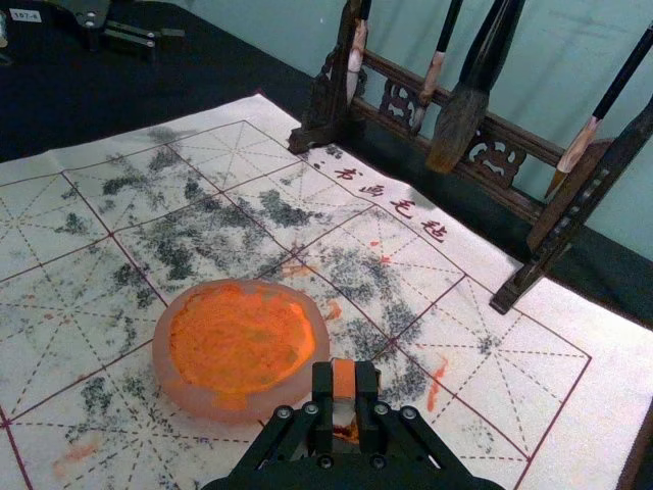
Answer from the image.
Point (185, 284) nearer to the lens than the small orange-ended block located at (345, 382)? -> No
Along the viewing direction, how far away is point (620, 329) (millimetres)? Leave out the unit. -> 295
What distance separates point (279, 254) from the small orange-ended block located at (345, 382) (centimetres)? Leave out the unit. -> 17.5
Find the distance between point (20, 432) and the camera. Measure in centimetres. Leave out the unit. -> 20.4
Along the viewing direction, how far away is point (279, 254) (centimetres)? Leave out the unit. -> 31.4
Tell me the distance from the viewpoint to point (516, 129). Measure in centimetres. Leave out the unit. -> 28.9
